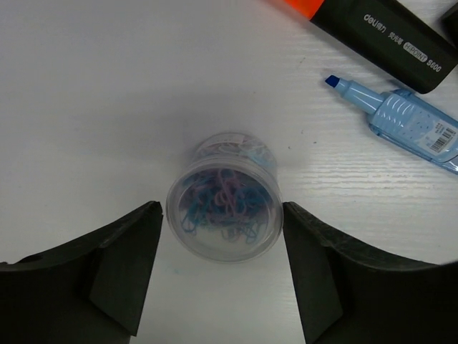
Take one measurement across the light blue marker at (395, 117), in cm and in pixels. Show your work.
Actual span ~ 2.6 cm
Opposite edges: (385, 138), (409, 92)
Span in the image = sqrt((409 - 385)**2 + (138 - 92)**2) = 52 px
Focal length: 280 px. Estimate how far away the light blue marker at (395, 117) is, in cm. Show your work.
Depth = focal length * actual span / span in the image = 280 * 2.6 / 52 = 14.0 cm
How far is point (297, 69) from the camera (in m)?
0.155
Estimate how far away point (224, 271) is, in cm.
22.1
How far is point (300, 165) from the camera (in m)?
0.177
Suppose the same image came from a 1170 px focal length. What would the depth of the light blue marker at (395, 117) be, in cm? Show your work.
Depth = focal length * actual span / span in the image = 1170 * 2.6 / 52 = 58.5 cm
